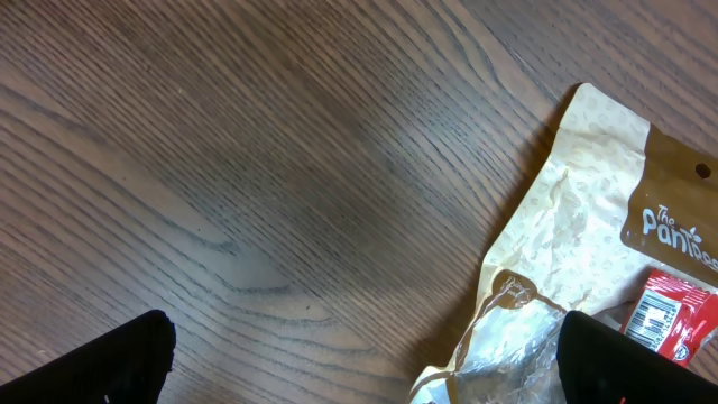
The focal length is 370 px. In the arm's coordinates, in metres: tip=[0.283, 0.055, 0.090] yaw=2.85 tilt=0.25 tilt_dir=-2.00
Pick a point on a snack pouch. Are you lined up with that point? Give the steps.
Snack pouch: pixel (583, 258)
Where the gripper would land: (351, 228)
Gap right in the image ≈ 0.112 m
Gap up in the image ≈ -0.009 m
Image right, in the arm's axes = (cos(yaw), sin(yaw)) = (cos(2.85), sin(2.85)) = (-0.958, 0.287)
Image up, in the arm's axes = (-sin(yaw), cos(yaw)) = (-0.287, -0.958)
Move = gap right × image right + gap up × image up = 0.112 × (-0.958, 0.287) + (-0.009) × (-0.287, -0.958) = (-0.105, 0.041) m
Target = tip + move = (0.283, 0.055) + (-0.105, 0.041) = (0.178, 0.096) m
Distance to move = √((-0.105)² + 0.041²) = 0.113 m
Lined up (within 0.02 m)? 0.113 ≥ 0.02, so no
